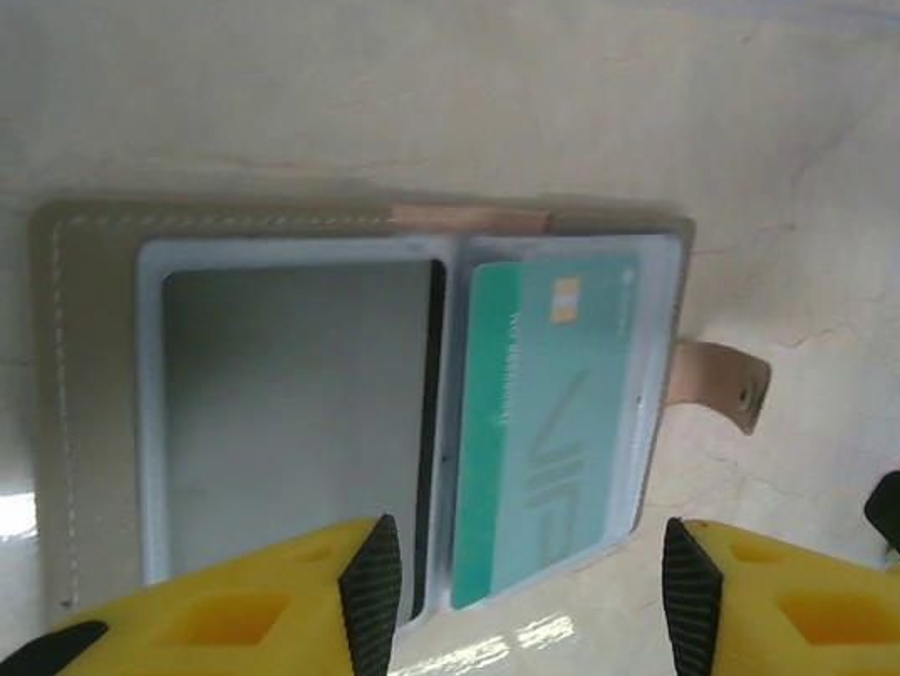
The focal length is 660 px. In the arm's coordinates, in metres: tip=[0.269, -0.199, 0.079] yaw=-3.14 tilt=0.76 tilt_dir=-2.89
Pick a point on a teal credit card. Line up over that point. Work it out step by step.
Teal credit card: pixel (548, 344)
Going straight down, the gripper lands at: (350, 430)
Offset right in the image ≈ 0.051 m
Offset up in the image ≈ 0.006 m
Image right, in the arm's axes = (cos(yaw), sin(yaw)) = (cos(-3.14), sin(-3.14)) = (-1.000, -0.002)
Image up, in the arm's axes = (-sin(yaw), cos(yaw)) = (0.002, -1.000)
Move = offset right × image right + offset up × image up = 0.051 × (-1.000, -0.002) + 0.006 × (0.002, -1.000) = (-0.051, -0.006) m
Goal = tip + move = (0.269, -0.199) + (-0.051, -0.006) = (0.218, -0.205) m
Distance to move = √((-0.051)² + (-0.006)²) = 0.051 m
Lined up already (within 0.02 m)? 0.051 ≥ 0.02, so no
